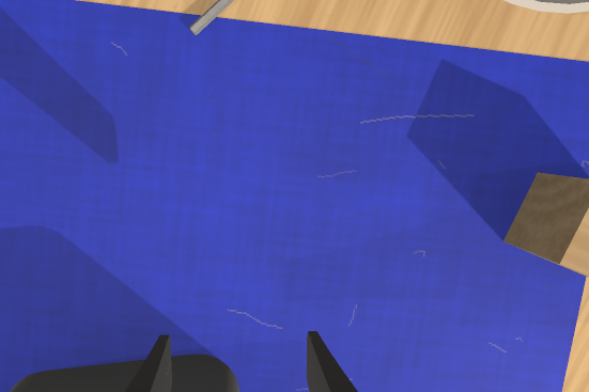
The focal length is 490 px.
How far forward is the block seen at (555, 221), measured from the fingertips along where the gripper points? Roughly 0.031 m ahead of the tips.
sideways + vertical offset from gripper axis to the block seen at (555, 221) 0.116 m right and 0.035 m up should do it.
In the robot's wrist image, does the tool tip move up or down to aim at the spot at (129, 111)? Up from the camera's view.
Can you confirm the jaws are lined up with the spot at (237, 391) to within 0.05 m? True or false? true
